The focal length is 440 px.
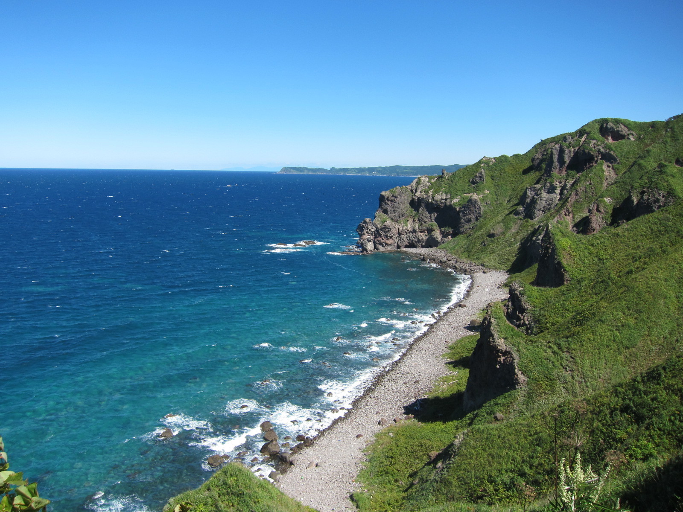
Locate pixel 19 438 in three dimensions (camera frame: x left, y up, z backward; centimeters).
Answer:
(3124, -1770, -4247)

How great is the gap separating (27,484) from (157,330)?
2490 inches

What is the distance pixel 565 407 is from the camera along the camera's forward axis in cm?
2972

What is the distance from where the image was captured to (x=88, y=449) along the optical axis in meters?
41.5

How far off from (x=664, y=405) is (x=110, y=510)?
39927 mm

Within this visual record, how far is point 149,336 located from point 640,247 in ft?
223

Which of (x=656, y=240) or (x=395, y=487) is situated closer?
(x=395, y=487)

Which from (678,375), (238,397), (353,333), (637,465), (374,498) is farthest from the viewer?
(353,333)

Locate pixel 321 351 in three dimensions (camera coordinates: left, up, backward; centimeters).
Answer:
(285, -1375, -6281)

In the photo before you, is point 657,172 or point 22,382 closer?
point 22,382

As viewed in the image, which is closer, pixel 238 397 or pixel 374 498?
pixel 374 498

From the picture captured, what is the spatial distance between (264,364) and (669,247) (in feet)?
168

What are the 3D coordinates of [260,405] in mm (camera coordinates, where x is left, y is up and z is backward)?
(9186, -16942, -49719)

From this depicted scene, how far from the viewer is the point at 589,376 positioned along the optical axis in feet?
121

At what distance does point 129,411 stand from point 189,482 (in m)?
13.9

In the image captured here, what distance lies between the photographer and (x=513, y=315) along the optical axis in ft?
168

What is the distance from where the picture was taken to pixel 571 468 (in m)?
19.8

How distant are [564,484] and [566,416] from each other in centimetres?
2118

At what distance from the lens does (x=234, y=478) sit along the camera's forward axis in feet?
92.0

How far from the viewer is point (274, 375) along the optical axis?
5588 centimetres

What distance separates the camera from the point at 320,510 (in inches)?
1344

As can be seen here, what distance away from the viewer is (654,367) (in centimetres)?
2838

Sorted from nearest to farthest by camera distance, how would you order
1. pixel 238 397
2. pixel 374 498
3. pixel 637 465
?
pixel 637 465 → pixel 374 498 → pixel 238 397
